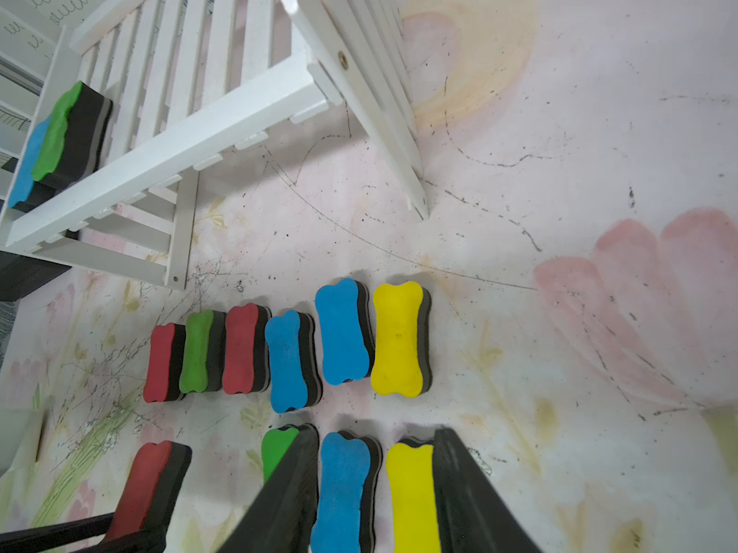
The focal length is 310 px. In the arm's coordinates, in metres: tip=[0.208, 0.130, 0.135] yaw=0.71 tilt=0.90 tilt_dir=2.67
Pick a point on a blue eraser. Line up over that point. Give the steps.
Blue eraser: pixel (343, 299)
Spot straight below the gripper: (455, 417)
Error right in the picture ≈ -0.075 m
Error up in the picture ≈ 0.076 m
Picture right, in the arm's axes = (cos(yaw), sin(yaw)) = (cos(0.71), sin(0.71)) = (0.758, 0.652)
Picture up, in the arm's axes = (-sin(yaw), cos(yaw)) = (-0.652, 0.758)
Move = error right × picture right + error up × picture up = -0.075 × (0.758, 0.652) + 0.076 × (-0.652, 0.758) = (-0.106, 0.009) m
New position = tip + move = (0.208, 0.130) + (-0.106, 0.009) = (0.102, 0.139) m
Distance to move = √((-0.106)² + 0.009²) = 0.106 m
Lined up to begin with (within 0.02 m)? 0.106 ≥ 0.02, so no
